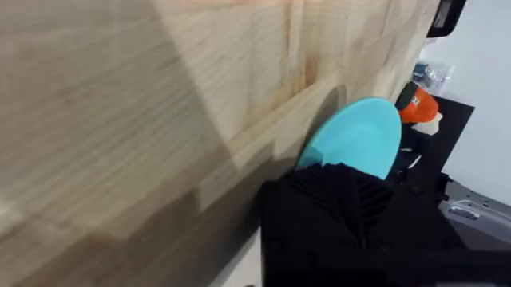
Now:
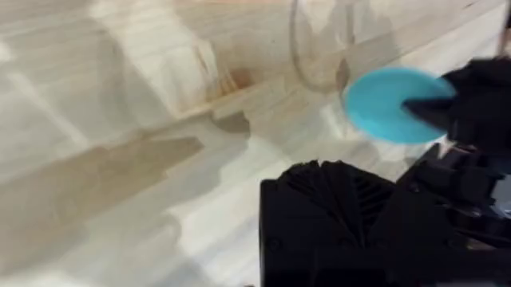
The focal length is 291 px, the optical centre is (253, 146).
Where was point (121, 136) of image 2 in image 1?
[148, 196]
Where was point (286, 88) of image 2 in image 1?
[335, 85]
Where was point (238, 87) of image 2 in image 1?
[305, 85]
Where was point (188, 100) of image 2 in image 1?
[257, 106]
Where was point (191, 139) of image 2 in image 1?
[242, 175]
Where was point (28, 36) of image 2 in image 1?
out of view
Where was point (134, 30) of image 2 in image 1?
out of view
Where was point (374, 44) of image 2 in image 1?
[388, 36]
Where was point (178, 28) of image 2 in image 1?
out of view
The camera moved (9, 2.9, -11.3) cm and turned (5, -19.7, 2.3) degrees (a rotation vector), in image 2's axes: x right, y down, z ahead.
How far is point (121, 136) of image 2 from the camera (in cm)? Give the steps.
Match in image 1: (148, 196)
Lens distortion: small
Corrected for the turn = (148, 196) rotated by (-5, 19.7, -2.3) degrees = (254, 221)
Parallax in x = 254 - 121 = 133 px
Pixels from centre = 254 - 253 = 1 px
Depth = (focal length * move right - pixels from centre * move ahead) / parallax = (291 * 9 - 1 * (-11.3)) / 133 = (2619 - (-11.3)) / 133 = 2630.3 / 133 = 19.8 cm
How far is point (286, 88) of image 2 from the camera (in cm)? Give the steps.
Match in image 1: (335, 85)
Lens distortion: small
Corrected for the turn = (335, 85) rotated by (-5, 19.7, -2.3) degrees = (455, 97)
Parallax in x = 455 - 286 = 169 px
Pixels from centre = 455 - 253 = 202 px
Depth = (focal length * move right - pixels from centre * move ahead) / parallax = (291 * 9 - 202 * (-11.3)) / 169 = (2619 - (-2282.6)) / 169 = 4901.6 / 169 = 29.0 cm
